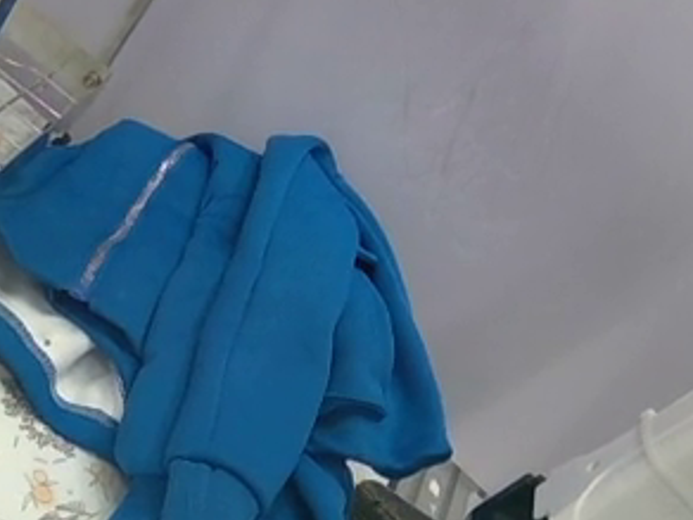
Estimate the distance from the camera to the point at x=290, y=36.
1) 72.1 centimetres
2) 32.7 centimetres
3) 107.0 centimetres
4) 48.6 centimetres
1)
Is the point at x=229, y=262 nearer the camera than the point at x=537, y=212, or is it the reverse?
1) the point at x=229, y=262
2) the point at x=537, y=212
1)
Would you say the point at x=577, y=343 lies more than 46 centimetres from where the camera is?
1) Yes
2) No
1)
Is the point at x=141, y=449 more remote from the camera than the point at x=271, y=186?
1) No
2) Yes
1)
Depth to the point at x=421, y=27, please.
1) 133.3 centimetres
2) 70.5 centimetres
2)
